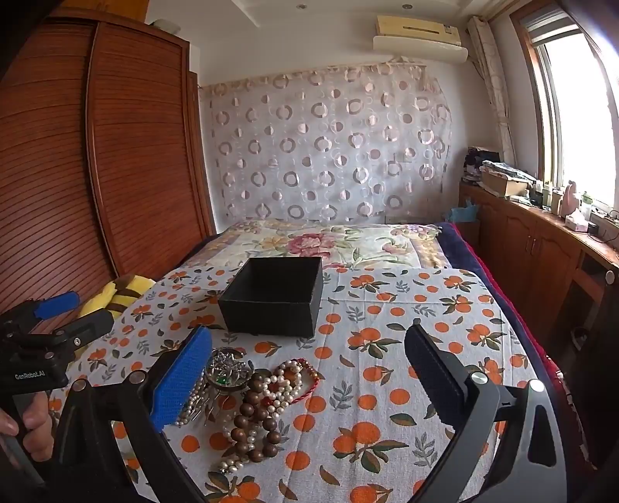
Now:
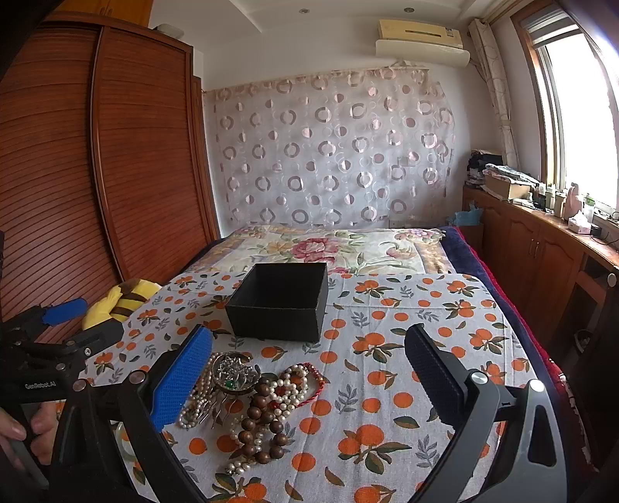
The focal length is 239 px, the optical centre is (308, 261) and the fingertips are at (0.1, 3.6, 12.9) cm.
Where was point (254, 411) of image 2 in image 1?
[247, 408]
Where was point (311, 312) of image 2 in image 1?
[305, 307]
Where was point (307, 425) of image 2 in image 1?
[301, 423]
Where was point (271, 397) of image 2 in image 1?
[264, 393]
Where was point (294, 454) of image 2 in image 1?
[288, 453]
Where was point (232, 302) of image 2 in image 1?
[225, 297]
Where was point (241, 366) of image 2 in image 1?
[234, 361]
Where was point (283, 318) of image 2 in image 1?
[277, 311]
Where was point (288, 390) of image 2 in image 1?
[282, 386]
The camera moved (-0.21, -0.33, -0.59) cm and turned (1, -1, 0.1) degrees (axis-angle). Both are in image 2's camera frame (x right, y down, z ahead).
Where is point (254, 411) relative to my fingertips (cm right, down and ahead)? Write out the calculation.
In image 1: (247, 408)
Lens distortion: too large to triangulate
Depth ≈ 19.1 cm
Right of the camera ≈ -5.2 cm
Down from the camera ≈ 14.4 cm
From the fingertips = (right, down, depth) - fingertips = (-5.2, 14.4, 19.1) - (0.1, 3.6, 12.9) = (-5.3, 10.8, 6.2) cm
Between the fingers? no
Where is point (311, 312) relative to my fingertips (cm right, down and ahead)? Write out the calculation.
In image 1: (305, 307)
Lens distortion: small
Without the rotation = (305, 307) rotated by (-1, 1, -0.1) degrees = (309, 311)
Disparity in x = 309 - 311 = -2 px, too small to triangulate
Depth ≈ 28.2 cm
Right of the camera ≈ 0.4 cm
Down from the camera ≈ 6.2 cm
From the fingertips = (right, down, depth) - fingertips = (0.4, 6.2, 28.2) - (0.1, 3.6, 12.9) = (0.3, 2.6, 15.3) cm
Between the fingers? no
